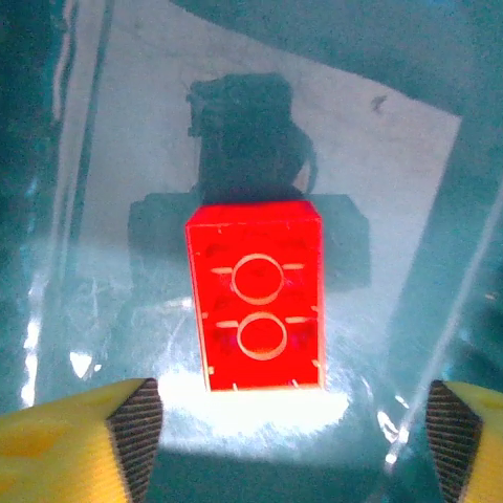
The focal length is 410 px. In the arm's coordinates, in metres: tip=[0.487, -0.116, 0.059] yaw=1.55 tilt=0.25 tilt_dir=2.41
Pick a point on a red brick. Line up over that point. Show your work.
Red brick: at (255, 297)
Spot straight below the gripper: (285, 366)
Offset right in the image: about -0.006 m
Offset up in the image: about 0.020 m
Image right, in the arm's axes = (cos(yaw), sin(yaw)) = (cos(1.55), sin(1.55)) = (0.021, 1.000)
Image up, in the arm's axes = (-sin(yaw), cos(yaw)) = (-1.000, 0.021)
Move = offset right * image right + offset up * image up = -0.006 * (0.021, 1.000) + 0.020 * (-1.000, 0.021) = (-0.020, -0.006) m
Target = tip + move = (0.487, -0.116) + (-0.020, -0.006) = (0.467, -0.122) m
Length of the move = sqrt((-0.020)^2 + (-0.006)^2) = 0.021 m
Lined up already (within 0.02 m)? 0.021 >= 0.02, so no
